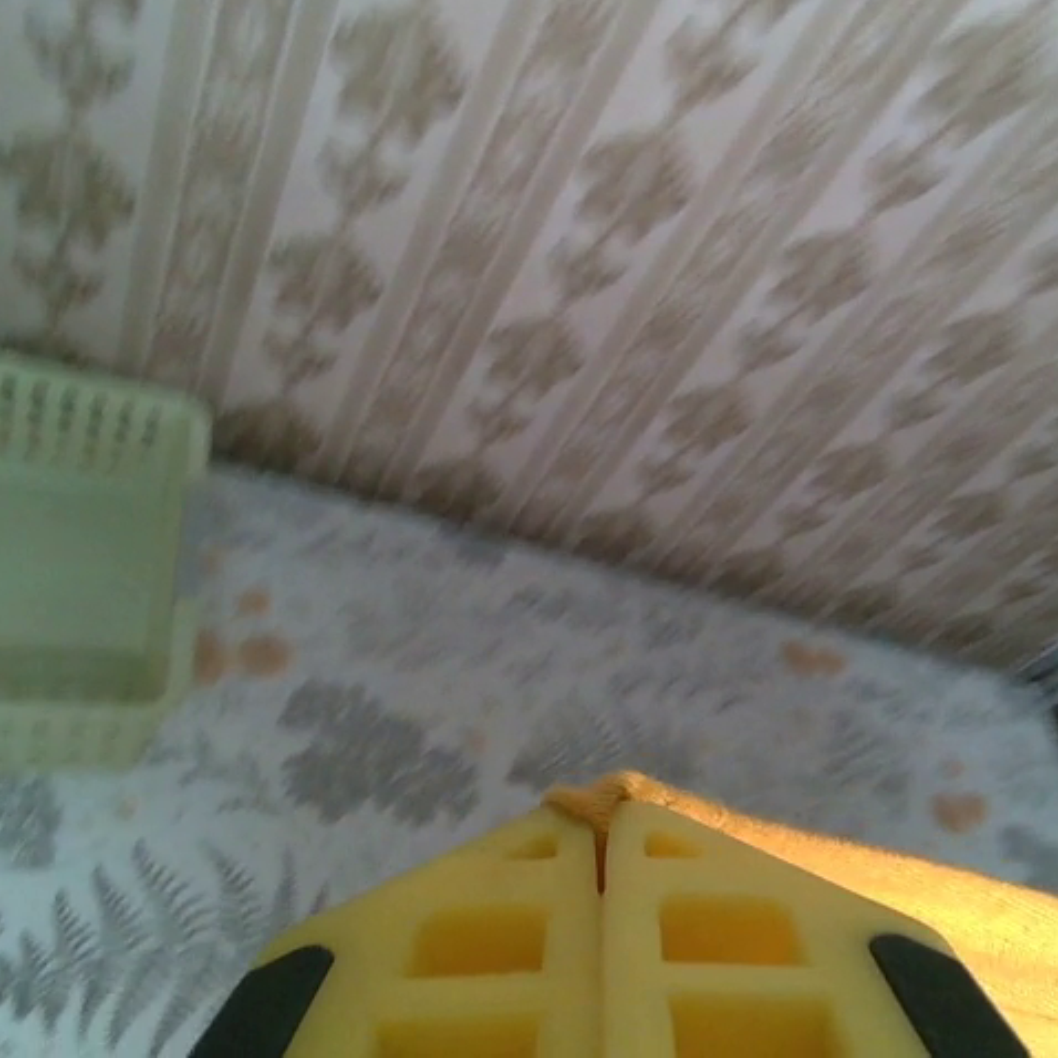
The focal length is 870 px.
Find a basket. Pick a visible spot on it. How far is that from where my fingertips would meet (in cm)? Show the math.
Where the fingertips would meet: pixel (599, 843), depth ≈ 9.4 cm
Basket: pixel (32, 583), depth ≈ 47.5 cm
Ahead = object depth - fingertip depth = 47.5 - 9.4 = 38.1 cm
Right of the fingertips ≈ -30.8 cm
Down from the fingertips ≈ -0.4 cm
Straight-line distance = sqrt(ahead^2 + right^2 + down^2) = sqrt(38.1^2 + (-30.8)^2 + (-0.4)^2) = 49.0 cm
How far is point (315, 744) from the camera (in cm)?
50.5
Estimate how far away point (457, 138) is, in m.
0.465
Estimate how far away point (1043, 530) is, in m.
0.777
